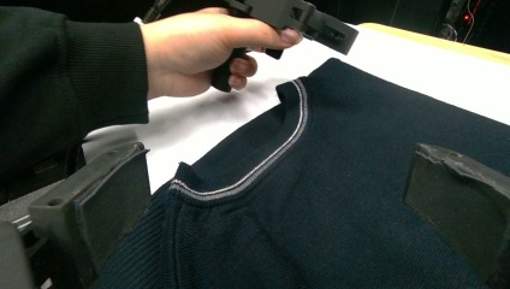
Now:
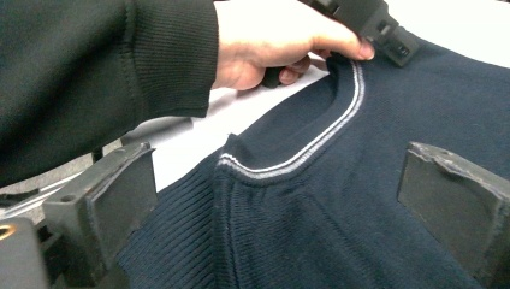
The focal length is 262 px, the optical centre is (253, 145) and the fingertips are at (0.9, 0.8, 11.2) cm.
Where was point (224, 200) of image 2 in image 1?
[171, 219]
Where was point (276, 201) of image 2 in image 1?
[218, 219]
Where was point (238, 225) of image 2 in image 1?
[182, 240]
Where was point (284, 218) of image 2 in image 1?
[224, 233]
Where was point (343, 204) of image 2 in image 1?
[280, 219]
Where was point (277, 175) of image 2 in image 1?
[223, 196]
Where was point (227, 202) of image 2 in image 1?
[174, 221]
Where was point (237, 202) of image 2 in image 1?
[183, 221]
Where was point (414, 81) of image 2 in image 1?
[349, 108]
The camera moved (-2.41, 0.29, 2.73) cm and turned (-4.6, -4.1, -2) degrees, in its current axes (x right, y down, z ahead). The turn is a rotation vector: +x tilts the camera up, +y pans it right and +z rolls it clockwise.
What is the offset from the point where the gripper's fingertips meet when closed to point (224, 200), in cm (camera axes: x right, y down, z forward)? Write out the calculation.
Match in image 1: (171, 219)
Lens distortion: small
Corrected for the turn = (171, 219) rotated by (4.6, 4.1, 2) degrees = (190, 193)
Shift in x = 190 - 224 = -34 px
Pixels from centre = 190 - 253 = -63 px
Depth = (focal length * move right - pixels from centre * move ahead) / shift = (262 * (-2.41) - (-63) * 2.73) / (-34) = (-631.42 - (-171.99)) / (-34) = -459.43 / (-34) = 13.5 cm
Right of the camera = (x - centre x) * depth / focal length = (224 - 253) * 13.5 / 262 = -1.5 cm
Down from the camera = (y - centre y) * depth / focal length = (200 - 145) * 13.5 / 262 = 2.8 cm
Offset = (right, down, depth) - fingertips = (-1.5, 2.8, 13.5) - (0.9, 0.8, 11.2) = (-2.4, 2.0, 2.3) cm
If I closed now, would that point be between the fingertips? no
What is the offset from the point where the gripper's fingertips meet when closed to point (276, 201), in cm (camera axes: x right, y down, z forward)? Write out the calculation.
Match in image 1: (218, 219)
Lens distortion: small
Corrected for the turn = (218, 219) rotated by (4.6, 4.1, 2) degrees = (235, 195)
Shift in x = 235 - 276 = -41 px
Pixels from centre = 235 - 253 = -18 px
Depth = (focal length * move right - pixels from centre * move ahead) / shift = (262 * (-2.41) - (-18) * 2.73) / (-41) = (-631.42 - (-49.14)) / (-41) = -582.28 / (-41) = 14.2 cm
Right of the camera = (x - centre x) * depth / focal length = (276 - 253) * 14.2 / 262 = 1.2 cm
Down from the camera = (y - centre y) * depth / focal length = (201 - 145) * 14.2 / 262 = 3.0 cm
Offset = (right, down, depth) - fingertips = (1.2, 3.0, 14.2) - (0.9, 0.8, 11.2) = (0.3, 2.2, 3.0) cm
If I closed now, would that point be between the fingertips? no
